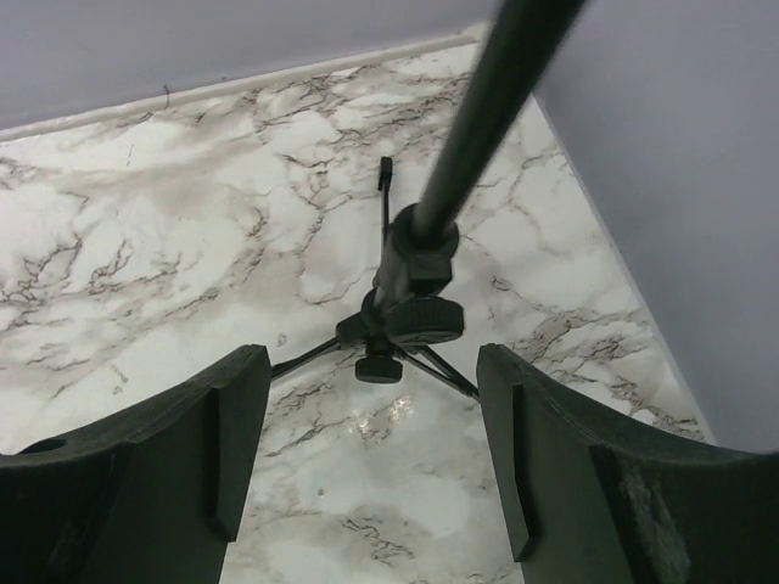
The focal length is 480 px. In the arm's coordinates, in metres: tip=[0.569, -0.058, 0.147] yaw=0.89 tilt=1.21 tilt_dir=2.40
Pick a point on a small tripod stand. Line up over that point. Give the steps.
Small tripod stand: at (422, 321)
Spot straight below the gripper: (352, 403)
Error right in the picture ≈ 0.012 m
Error up in the picture ≈ 0.004 m
Picture right, in the arm's axes = (cos(yaw), sin(yaw)) = (cos(0.89), sin(0.89)) = (0.629, 0.777)
Picture up, in the arm's axes = (-sin(yaw), cos(yaw)) = (-0.777, 0.629)
Move = error right × picture right + error up × picture up = 0.012 × (0.629, 0.777) + 0.004 × (-0.777, 0.629) = (0.004, 0.012) m
New position = tip + move = (0.569, -0.058) + (0.004, 0.012) = (0.573, -0.046) m
Length of the move = √(0.004² + 0.012²) = 0.013 m
Lined up before moving (within 0.02 m)? 0.013 < 0.02, so yes
